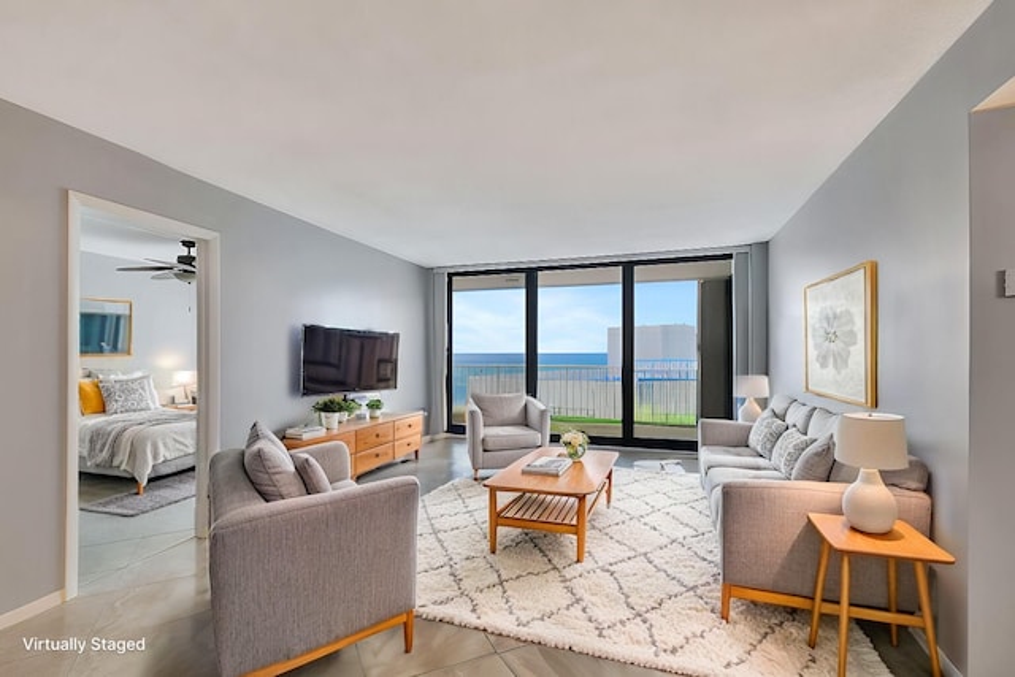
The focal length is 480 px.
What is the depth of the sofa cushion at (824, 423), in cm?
308.3
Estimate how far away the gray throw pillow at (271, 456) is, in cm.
205.1
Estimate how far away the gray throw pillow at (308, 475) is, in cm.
216.6
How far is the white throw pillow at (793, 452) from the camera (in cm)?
302.9
